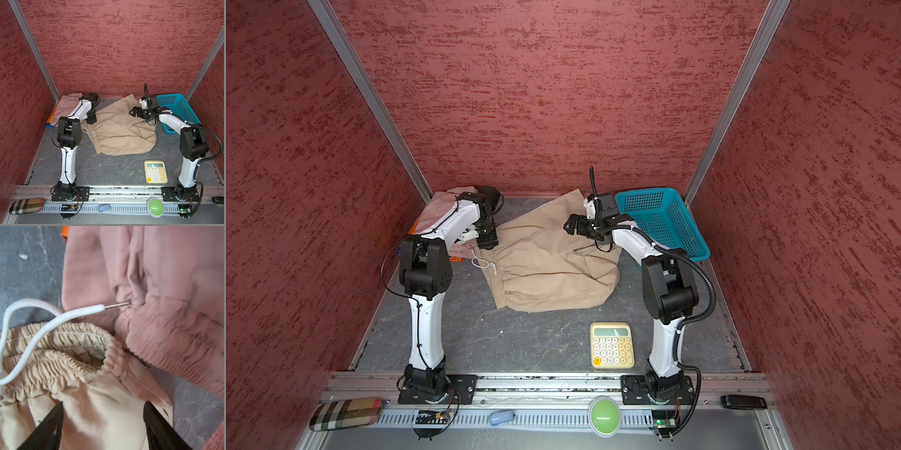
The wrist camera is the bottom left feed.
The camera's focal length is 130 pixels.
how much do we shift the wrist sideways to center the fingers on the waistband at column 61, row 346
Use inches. left by 1.4
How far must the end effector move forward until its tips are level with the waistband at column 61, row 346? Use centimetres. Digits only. 3.7
